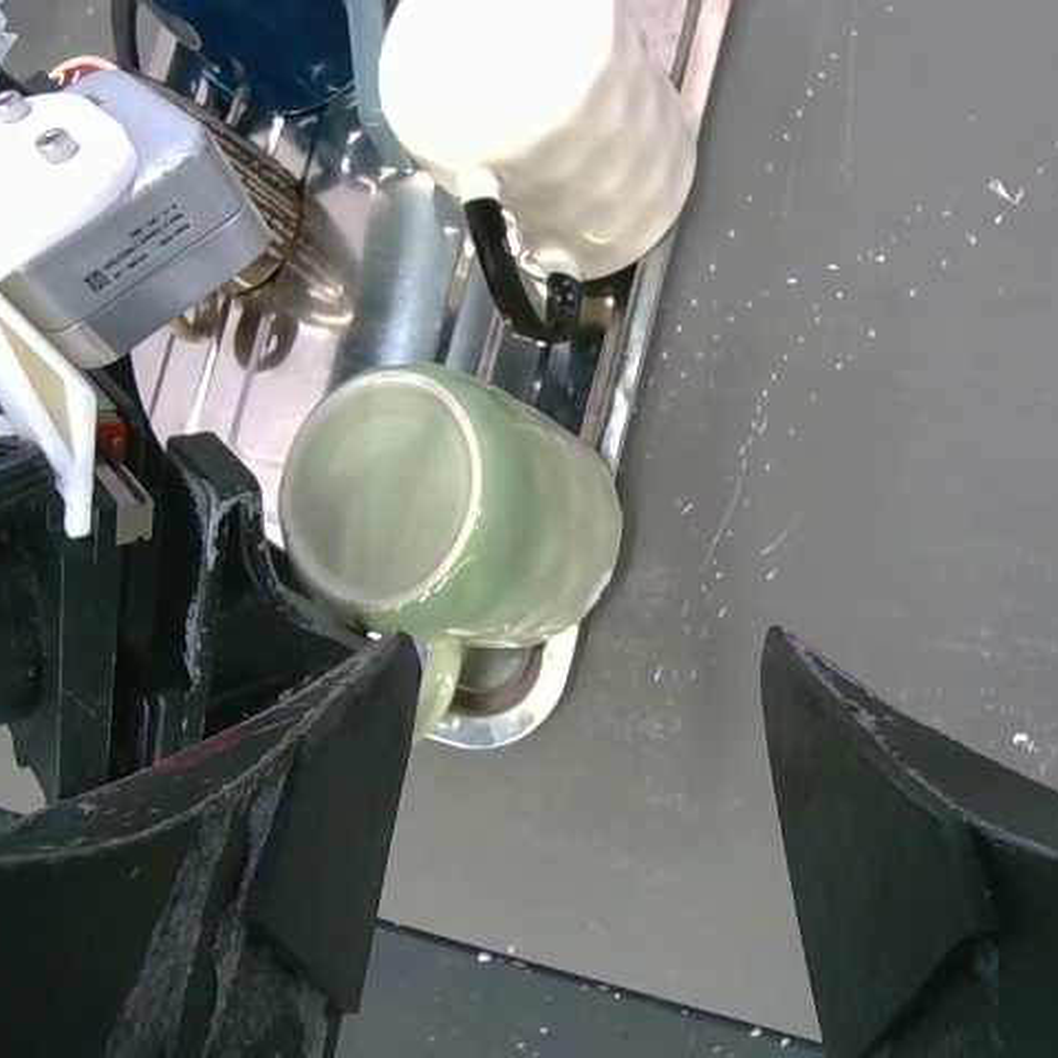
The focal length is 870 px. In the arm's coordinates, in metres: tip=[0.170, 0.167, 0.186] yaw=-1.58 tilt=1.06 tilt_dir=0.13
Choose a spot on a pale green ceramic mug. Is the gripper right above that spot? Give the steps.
Pale green ceramic mug: pixel (450, 519)
Going straight down, the gripper lands at: (707, 669)
Gap right in the image ≈ -0.059 m
Gap up in the image ≈ 0.039 m
Image right, in the arm's axes = (cos(yaw), sin(yaw)) = (cos(-1.58), sin(-1.58)) = (-0.009, -1.000)
Image up, in the arm's axes = (-sin(yaw), cos(yaw)) = (1.000, -0.009)
Move = gap right × image right + gap up × image up = -0.059 × (-0.009, -1.000) + 0.039 × (1.000, -0.009) = (0.040, 0.059) m
Target = tip + move = (0.170, 0.167) + (0.040, 0.059) = (0.210, 0.226) m
Length of the move = √(0.040² + 0.059²) = 0.071 m
Lined up (within 0.02 m)? 0.071 ≥ 0.02, so no
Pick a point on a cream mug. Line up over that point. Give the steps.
Cream mug: pixel (538, 111)
Going straight down, the gripper lands at: (707, 669)
Gap right in the image ≈ -0.036 m
Gap up in the image ≈ 0.162 m
Image right, in the arm's axes = (cos(yaw), sin(yaw)) = (cos(-1.58), sin(-1.58)) = (-0.009, -1.000)
Image up, in the arm's axes = (-sin(yaw), cos(yaw)) = (1.000, -0.009)
Move = gap right × image right + gap up × image up = -0.036 × (-0.009, -1.000) + 0.162 × (1.000, -0.009) = (0.162, 0.035) m
Target = tip + move = (0.170, 0.167) + (0.162, 0.035) = (0.332, 0.202) m
Length of the move = √(0.162² + 0.035²) = 0.166 m
Lined up before the move (within 0.02 m)? 0.166 ≥ 0.02, so no
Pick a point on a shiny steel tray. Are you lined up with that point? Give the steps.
Shiny steel tray: pixel (378, 285)
Going straight down, the gripper lands at: (707, 669)
Gap right in the image ≈ -0.136 m
Gap up in the image ≈ 0.160 m
Image right, in the arm's axes = (cos(yaw), sin(yaw)) = (cos(-1.58), sin(-1.58)) = (-0.009, -1.000)
Image up, in the arm's axes = (-sin(yaw), cos(yaw)) = (1.000, -0.009)
Move = gap right × image right + gap up × image up = -0.136 × (-0.009, -1.000) + 0.160 × (1.000, -0.009) = (0.161, 0.135) m
Target = tip + move = (0.170, 0.167) + (0.161, 0.135) = (0.331, 0.302) m
Length of the move = √(0.161² + 0.135²) = 0.210 m
Lined up (within 0.02 m)? 0.210 ≥ 0.02, so no
